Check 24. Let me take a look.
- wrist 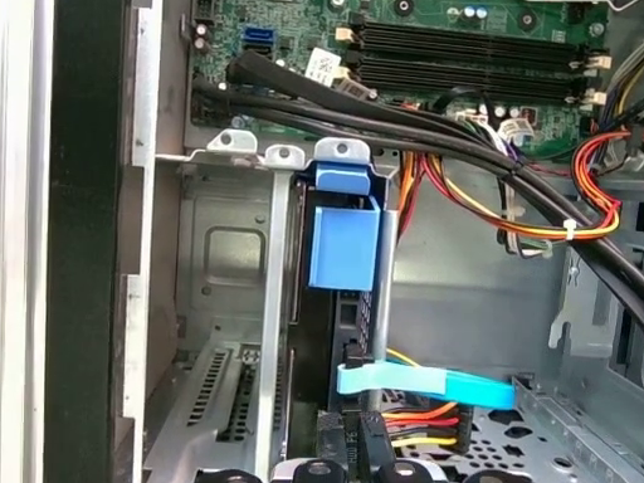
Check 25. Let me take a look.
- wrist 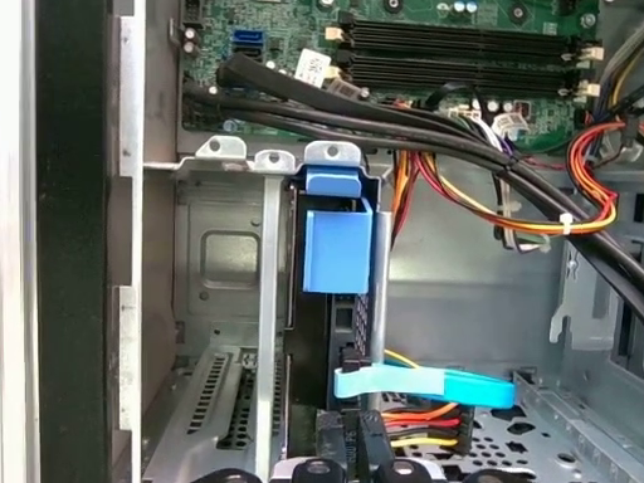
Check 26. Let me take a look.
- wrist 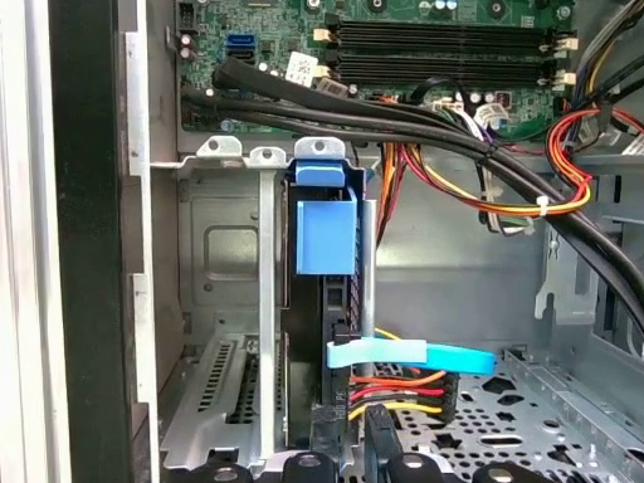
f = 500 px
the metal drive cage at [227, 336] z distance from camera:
33 centimeters
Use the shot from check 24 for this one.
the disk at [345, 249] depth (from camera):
16 centimeters
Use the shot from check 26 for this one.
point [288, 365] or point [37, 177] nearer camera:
Point [288, 365]
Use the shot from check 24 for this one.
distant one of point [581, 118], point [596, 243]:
Point [581, 118]
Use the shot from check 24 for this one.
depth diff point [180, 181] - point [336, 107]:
8 centimeters
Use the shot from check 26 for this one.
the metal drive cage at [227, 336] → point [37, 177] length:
16 centimeters
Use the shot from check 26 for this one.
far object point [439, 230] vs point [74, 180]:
Point [439, 230]
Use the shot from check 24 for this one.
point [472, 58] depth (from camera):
29 centimeters
